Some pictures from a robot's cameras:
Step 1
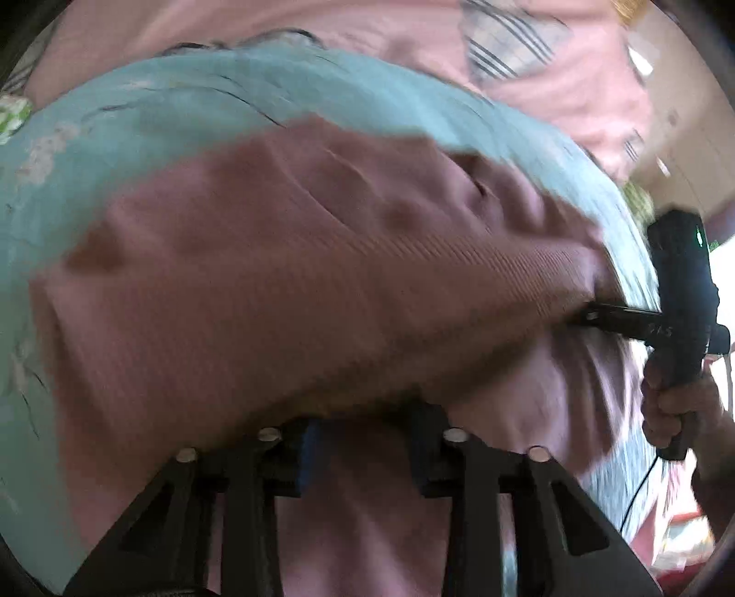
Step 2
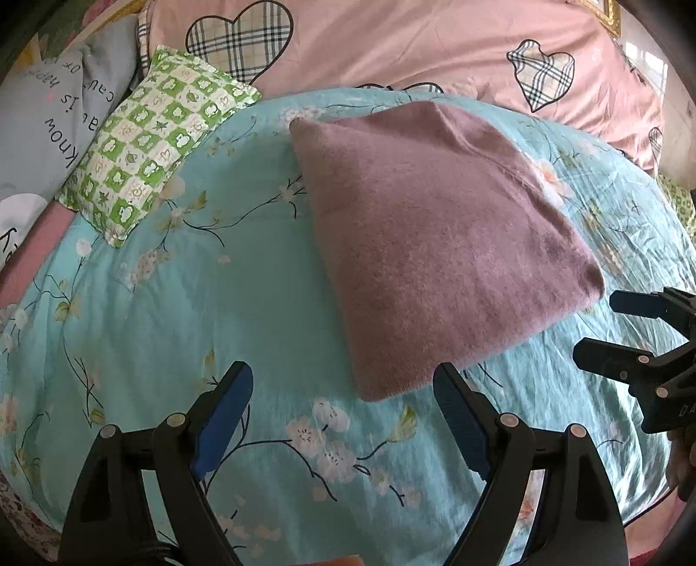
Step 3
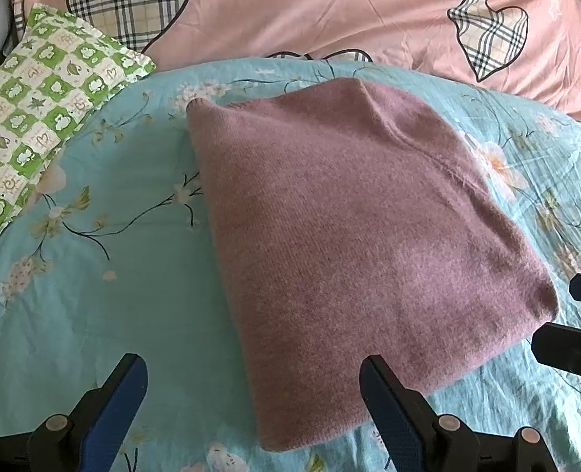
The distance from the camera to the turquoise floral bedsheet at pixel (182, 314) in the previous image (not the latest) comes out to 20.2 cm.
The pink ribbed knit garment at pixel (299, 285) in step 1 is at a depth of 9.5 cm.
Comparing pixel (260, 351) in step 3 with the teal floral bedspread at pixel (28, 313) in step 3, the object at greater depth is the teal floral bedspread at pixel (28, 313) in step 3.
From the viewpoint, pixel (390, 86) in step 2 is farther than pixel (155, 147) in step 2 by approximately 9.5 cm.
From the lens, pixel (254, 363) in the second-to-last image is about 17.9 cm away.
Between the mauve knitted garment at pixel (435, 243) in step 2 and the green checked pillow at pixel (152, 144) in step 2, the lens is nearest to the mauve knitted garment.
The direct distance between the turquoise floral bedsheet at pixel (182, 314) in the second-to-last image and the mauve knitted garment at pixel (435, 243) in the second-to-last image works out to 20.6 cm.
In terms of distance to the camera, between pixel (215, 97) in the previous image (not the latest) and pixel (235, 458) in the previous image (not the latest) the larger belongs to pixel (215, 97) in the previous image (not the latest).
